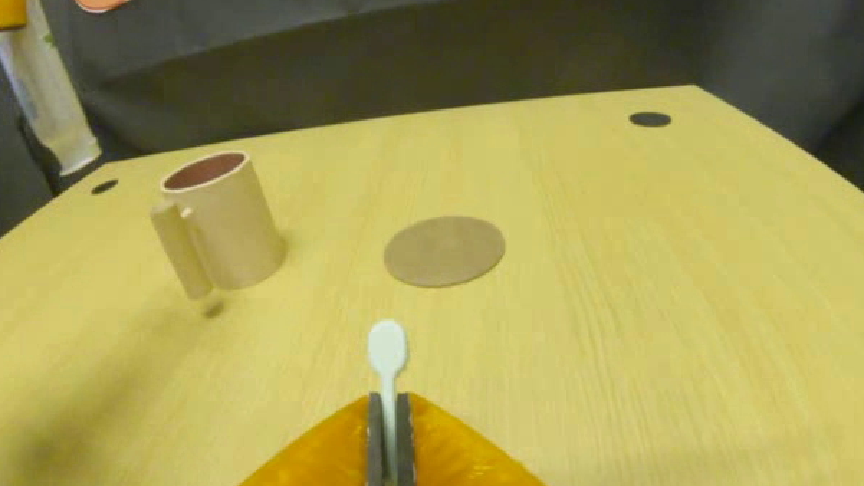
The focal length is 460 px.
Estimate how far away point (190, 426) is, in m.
0.227
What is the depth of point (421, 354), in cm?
26.4
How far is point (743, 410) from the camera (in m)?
0.159
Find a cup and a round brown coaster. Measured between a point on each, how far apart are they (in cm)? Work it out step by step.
Cup: at (212, 216), depth ≈ 32.6 cm
Round brown coaster: at (442, 252), depth ≈ 36.0 cm
Offset in the image plane ≈ 17.7 cm
Depth offset = 36.0 - 32.6 = 3.4 cm
Straight-line distance = √(offset in the image plane² + depth offset²) = √(17.7² + 3.4²) = 18.0 cm
